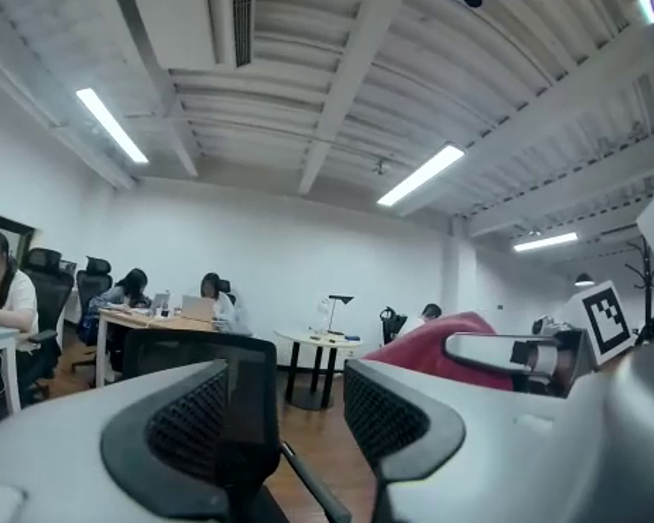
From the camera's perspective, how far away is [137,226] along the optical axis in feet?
7.603

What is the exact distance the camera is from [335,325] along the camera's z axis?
3043 mm

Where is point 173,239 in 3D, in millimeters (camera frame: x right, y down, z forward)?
(-2128, -317, 2474)

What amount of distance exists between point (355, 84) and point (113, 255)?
361.4cm

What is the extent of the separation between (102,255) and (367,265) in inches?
160.45

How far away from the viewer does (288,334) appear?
2.025 m

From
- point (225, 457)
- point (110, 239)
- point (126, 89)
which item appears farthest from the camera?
point (110, 239)

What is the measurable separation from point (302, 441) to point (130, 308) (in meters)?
1.745

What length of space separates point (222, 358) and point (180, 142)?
97.41 inches

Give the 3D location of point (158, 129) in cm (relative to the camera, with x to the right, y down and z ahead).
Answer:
(-203.5, -171.4, 190.0)

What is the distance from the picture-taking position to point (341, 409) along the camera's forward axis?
1985 millimetres

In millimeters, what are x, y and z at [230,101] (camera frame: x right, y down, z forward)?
(-889, -1625, 1683)

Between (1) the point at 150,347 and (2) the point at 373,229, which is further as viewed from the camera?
(2) the point at 373,229

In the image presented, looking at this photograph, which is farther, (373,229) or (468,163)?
(373,229)

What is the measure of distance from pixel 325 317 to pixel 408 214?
7.793ft

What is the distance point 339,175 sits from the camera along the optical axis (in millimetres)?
3060

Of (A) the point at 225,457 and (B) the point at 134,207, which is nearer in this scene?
(A) the point at 225,457

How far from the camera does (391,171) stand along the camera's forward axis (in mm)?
2842

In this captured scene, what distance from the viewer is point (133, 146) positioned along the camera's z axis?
1.435 m

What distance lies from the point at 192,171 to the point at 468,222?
4.858 meters

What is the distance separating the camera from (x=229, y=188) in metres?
2.773

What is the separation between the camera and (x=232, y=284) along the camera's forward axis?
2.669m

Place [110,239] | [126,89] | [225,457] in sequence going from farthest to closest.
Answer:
[110,239], [126,89], [225,457]
